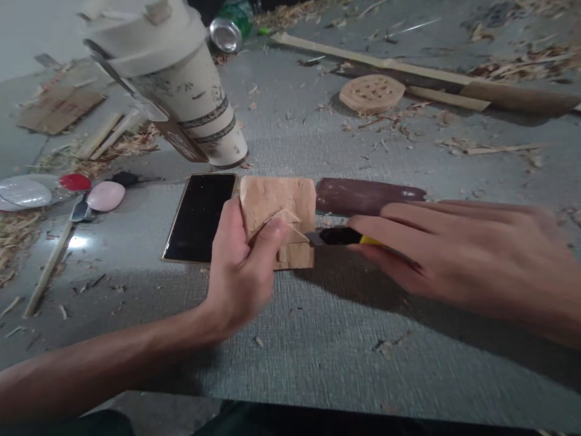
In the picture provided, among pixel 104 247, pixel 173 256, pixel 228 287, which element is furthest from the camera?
pixel 104 247

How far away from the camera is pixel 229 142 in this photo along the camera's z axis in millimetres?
231

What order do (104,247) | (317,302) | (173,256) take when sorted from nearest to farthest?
(317,302) → (173,256) → (104,247)

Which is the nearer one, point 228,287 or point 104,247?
point 228,287

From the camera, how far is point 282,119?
30.5cm

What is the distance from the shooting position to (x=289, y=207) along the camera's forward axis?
174 millimetres

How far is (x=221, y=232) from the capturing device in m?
0.157

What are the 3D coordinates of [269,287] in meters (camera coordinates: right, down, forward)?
(-0.017, 0.073, 0.150)

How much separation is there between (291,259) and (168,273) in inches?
6.50

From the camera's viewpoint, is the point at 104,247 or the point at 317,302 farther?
the point at 104,247

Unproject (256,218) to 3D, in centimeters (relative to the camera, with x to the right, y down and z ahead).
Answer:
(-3.0, 0.1, 16.7)

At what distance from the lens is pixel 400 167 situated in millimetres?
257

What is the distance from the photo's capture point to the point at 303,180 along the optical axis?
173 mm

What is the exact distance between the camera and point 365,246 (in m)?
0.167

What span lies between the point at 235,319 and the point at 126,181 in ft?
1.054

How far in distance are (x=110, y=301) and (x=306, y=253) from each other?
0.263 meters

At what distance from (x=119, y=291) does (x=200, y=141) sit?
0.878 feet

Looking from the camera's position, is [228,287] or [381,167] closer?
[228,287]

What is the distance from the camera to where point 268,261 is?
0.150 m

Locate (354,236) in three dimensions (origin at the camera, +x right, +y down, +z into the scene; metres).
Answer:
(0.055, 0.022, 0.174)

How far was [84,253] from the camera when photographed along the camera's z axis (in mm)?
247

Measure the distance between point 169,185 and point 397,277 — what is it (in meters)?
0.322

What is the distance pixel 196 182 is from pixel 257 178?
14.9 cm
